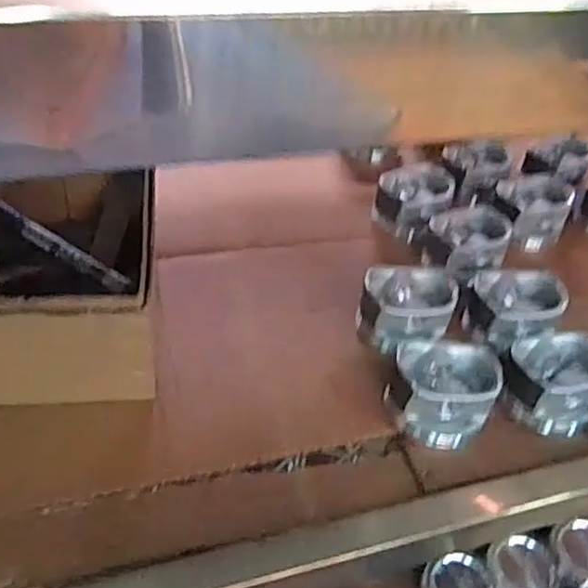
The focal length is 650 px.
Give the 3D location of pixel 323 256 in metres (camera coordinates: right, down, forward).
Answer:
(0.030, -0.036, 0.641)

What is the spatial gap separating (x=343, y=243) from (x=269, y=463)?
0.932 ft

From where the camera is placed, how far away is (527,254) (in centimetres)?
63.8

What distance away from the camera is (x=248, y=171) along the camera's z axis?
698mm

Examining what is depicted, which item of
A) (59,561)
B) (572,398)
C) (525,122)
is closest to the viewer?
(59,561)

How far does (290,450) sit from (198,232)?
26.1 cm

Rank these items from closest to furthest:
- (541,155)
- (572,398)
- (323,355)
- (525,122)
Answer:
(572,398)
(323,355)
(541,155)
(525,122)

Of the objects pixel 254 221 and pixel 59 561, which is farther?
pixel 254 221

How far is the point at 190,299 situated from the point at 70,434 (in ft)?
0.52

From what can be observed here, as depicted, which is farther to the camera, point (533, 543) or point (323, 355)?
point (533, 543)

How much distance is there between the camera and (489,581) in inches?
25.92

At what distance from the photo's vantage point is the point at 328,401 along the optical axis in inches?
19.19

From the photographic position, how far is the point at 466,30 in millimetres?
1445

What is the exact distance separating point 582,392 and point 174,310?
0.33 metres

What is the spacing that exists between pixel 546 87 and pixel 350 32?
450 mm

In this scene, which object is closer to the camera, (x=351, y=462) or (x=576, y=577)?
(x=351, y=462)

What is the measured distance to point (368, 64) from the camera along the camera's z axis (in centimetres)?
153.5

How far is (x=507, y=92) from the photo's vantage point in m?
1.46

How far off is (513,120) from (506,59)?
5.14 inches

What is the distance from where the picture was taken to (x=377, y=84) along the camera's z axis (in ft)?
5.10

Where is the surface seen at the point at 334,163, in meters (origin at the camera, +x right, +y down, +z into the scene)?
(0.047, -0.148, 0.744)

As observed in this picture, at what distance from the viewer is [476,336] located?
1.828 ft

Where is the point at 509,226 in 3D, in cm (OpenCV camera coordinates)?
(20.3, -6.4, 60.9)
